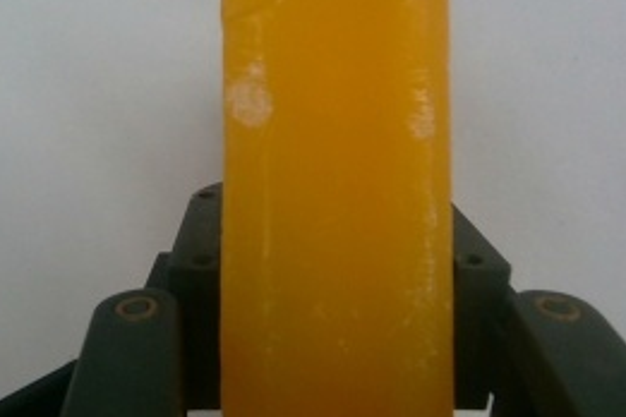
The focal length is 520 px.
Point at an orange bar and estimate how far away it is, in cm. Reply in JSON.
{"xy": [336, 226], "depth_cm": 7.0}
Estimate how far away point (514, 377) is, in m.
0.070
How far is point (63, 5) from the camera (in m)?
0.169
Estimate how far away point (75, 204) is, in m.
0.161
